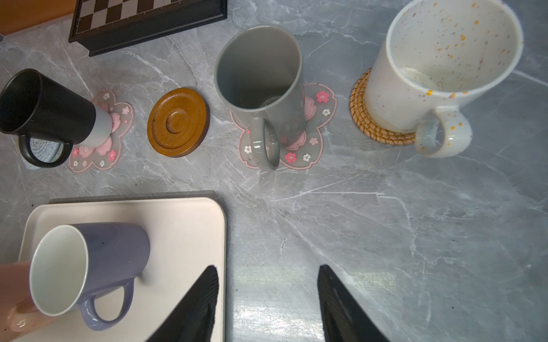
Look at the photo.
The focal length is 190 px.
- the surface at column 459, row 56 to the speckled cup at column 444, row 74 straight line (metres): 0.024
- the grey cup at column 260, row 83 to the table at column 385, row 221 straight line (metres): 0.214
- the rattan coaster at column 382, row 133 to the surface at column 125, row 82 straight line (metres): 0.451
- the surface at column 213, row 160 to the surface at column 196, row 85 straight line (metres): 0.131
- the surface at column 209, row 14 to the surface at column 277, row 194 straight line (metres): 0.320
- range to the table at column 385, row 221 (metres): 0.224
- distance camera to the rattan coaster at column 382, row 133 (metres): 0.238
